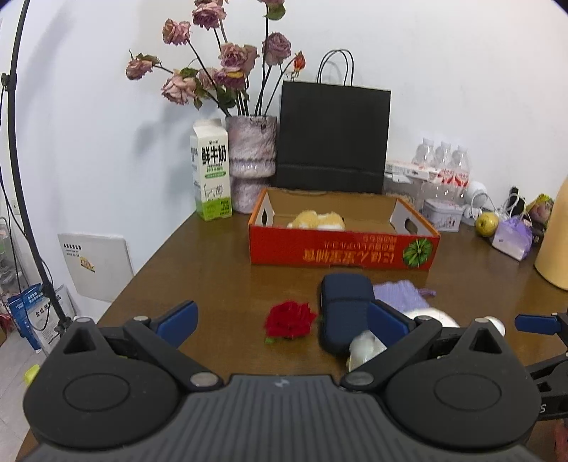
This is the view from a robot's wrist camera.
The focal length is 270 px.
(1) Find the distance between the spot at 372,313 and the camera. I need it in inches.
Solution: Estimated at 5.0 inches.
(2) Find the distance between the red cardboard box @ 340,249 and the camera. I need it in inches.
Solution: Estimated at 16.7 inches.
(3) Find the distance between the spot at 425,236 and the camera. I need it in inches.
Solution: Estimated at 15.9 inches.
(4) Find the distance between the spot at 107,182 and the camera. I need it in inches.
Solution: Estimated at 30.5 inches.
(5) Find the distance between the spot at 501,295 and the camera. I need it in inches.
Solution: Estimated at 13.9 inches.
